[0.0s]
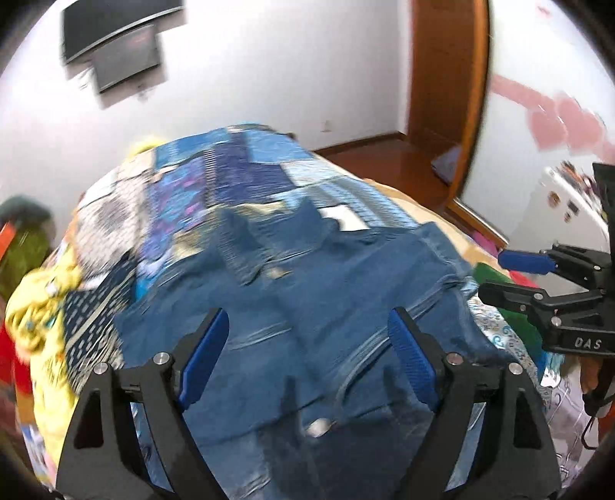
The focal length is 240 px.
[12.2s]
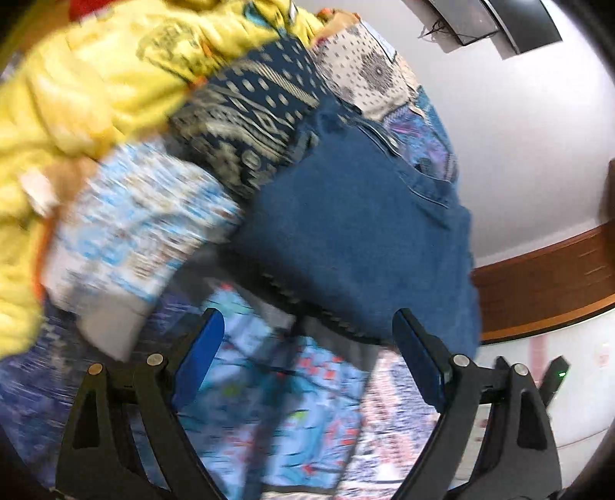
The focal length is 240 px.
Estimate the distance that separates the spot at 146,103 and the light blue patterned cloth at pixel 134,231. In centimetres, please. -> 10.5
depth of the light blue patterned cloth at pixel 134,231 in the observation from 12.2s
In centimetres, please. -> 12.2
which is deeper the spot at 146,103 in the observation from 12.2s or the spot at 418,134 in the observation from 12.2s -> spot at 418,134 in the observation from 12.2s
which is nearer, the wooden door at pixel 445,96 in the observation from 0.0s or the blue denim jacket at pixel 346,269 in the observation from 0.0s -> blue denim jacket
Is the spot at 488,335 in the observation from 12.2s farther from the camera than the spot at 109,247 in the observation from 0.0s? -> Yes
